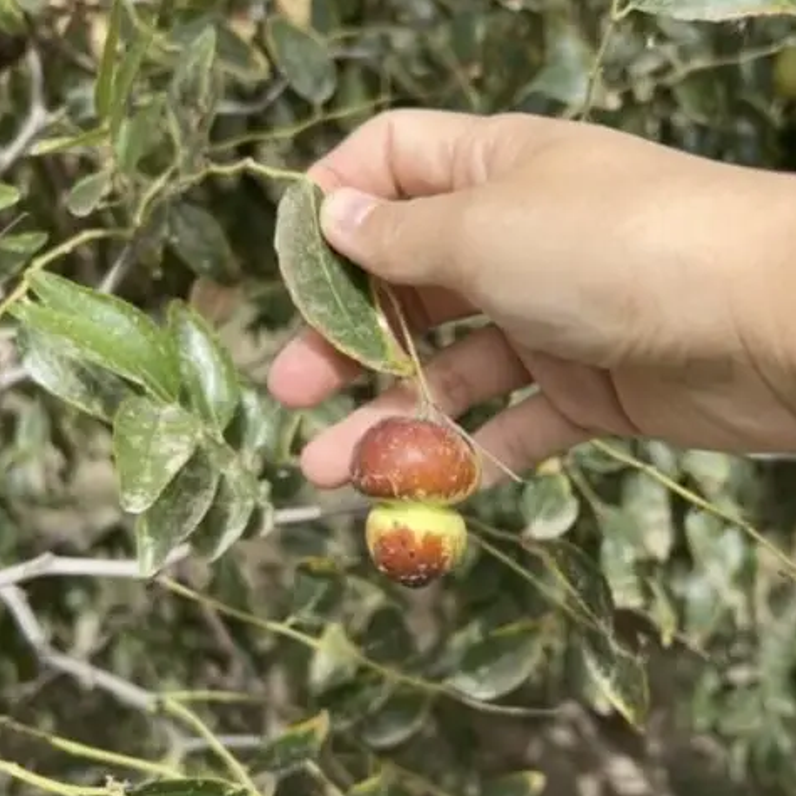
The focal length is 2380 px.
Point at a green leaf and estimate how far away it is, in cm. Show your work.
Location: (331, 286)
Opposite edges: (281, 200), (402, 377)
Size in the image = √((402 − 281)² + (377 − 200)²) = 214 px
Actual size ≈ 4.1 cm
Depth = focal length × actual size / size in the image = 2380 × 4.1 / 214 = 45.6 cm
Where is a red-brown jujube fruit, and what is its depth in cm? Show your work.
Location: (415, 462)
Opposite edges: (355, 455), (479, 469)
Size in the image = √((479 − 355)² + (469 − 455)²) = 125 px
Actual size ≈ 2.4 cm
Depth = focal length × actual size / size in the image = 2380 × 2.4 / 125 = 45.7 cm
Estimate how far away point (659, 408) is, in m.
0.537
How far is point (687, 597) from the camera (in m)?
0.676
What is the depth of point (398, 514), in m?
0.463
